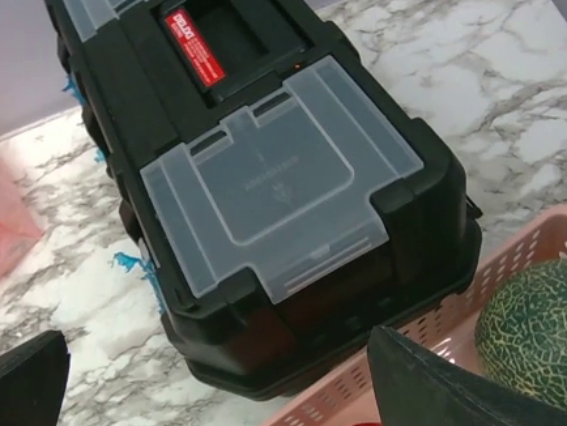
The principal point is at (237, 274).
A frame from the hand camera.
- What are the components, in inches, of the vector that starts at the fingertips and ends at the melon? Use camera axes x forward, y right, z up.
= (5.5, 7.6, -0.5)
